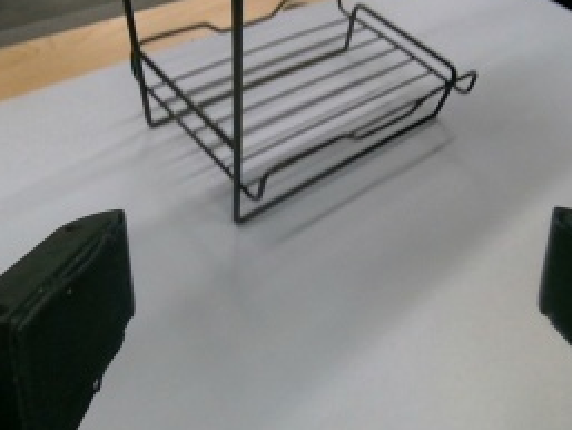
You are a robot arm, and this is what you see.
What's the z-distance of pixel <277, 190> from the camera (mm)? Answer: Somewhere near 316 mm.
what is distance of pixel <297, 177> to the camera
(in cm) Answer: 32.5 cm, roughly.
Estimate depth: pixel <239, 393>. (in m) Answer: That's 0.232 m.
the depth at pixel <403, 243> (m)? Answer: That's 0.299 m.
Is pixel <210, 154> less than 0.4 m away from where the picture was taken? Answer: yes
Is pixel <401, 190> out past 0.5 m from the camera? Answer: no
